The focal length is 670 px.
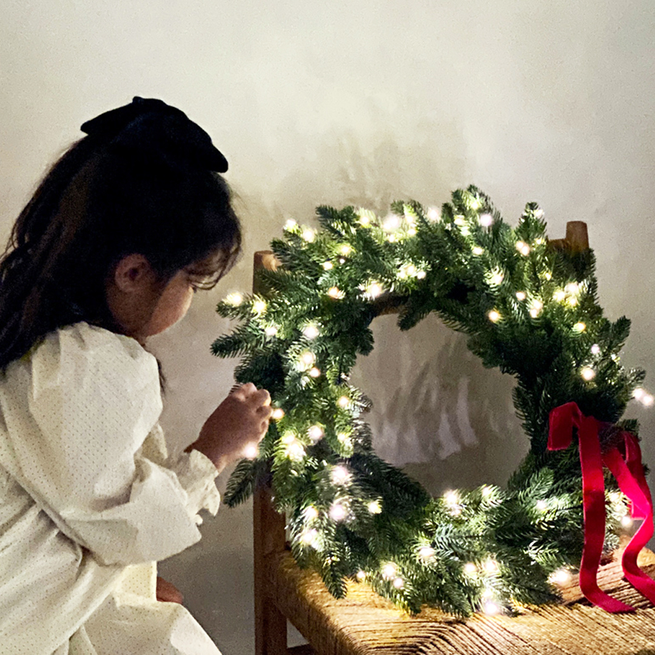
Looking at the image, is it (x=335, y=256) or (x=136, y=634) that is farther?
(x=335, y=256)

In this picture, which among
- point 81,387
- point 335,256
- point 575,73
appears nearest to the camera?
point 81,387

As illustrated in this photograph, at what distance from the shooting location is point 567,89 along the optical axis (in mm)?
1312

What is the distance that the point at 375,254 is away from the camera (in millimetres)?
875

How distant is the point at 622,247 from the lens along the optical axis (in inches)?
54.2

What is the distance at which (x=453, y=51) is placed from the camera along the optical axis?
123 centimetres

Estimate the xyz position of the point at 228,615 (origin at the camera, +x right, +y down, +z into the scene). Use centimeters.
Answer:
(-17, 51, 117)

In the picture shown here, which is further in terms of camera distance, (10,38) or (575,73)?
(575,73)

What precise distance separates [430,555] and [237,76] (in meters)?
0.79

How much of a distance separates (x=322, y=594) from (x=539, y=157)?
0.93m

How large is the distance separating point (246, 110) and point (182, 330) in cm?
38

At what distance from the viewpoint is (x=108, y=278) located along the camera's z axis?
27.1 inches

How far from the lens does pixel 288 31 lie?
112cm

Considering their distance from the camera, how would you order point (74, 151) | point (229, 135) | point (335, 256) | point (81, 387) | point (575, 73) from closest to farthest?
point (81, 387)
point (74, 151)
point (335, 256)
point (229, 135)
point (575, 73)

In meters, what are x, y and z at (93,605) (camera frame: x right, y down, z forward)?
(-0.23, 0.27, 0.65)

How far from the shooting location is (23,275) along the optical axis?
693mm

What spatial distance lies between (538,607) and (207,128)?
84 cm

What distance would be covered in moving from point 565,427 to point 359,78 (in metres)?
0.71

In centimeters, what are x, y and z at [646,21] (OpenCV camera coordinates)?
(65, -62, 135)

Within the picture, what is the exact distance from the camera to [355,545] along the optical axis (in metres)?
0.80

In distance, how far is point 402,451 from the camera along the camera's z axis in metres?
1.27

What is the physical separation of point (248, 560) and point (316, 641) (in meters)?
0.42

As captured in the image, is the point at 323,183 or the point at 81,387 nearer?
the point at 81,387
